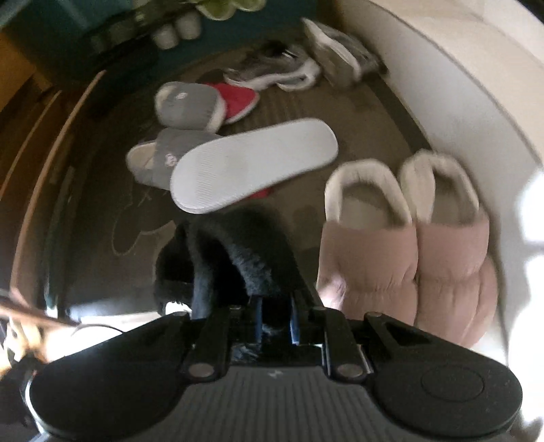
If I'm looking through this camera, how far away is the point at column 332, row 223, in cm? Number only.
27.4

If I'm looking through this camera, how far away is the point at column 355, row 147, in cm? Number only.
37.8

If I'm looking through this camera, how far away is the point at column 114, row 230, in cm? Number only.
50.0

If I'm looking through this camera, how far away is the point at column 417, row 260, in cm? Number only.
22.4

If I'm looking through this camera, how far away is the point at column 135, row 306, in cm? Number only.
40.8

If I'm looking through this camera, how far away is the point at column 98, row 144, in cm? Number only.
70.3

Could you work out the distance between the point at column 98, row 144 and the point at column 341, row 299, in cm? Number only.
91.5

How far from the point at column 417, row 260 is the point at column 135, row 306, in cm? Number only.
45.2

